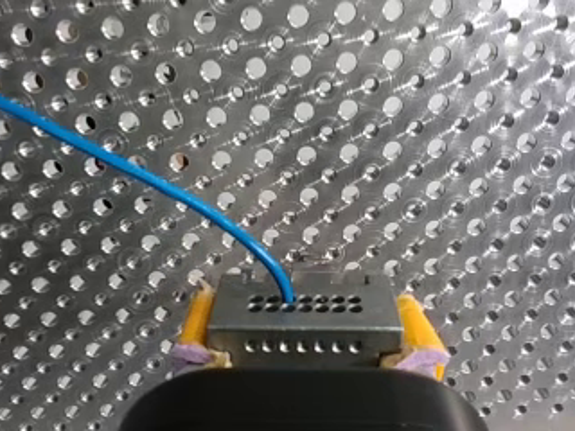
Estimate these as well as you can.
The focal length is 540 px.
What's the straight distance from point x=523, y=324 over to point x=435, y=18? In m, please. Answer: 0.159 meters.
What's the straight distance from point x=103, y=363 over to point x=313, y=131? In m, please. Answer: 0.170 meters.
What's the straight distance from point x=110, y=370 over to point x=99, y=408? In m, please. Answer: 0.027 meters.
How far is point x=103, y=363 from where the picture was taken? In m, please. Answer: 0.296 meters.
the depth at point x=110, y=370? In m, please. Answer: 0.298 meters.
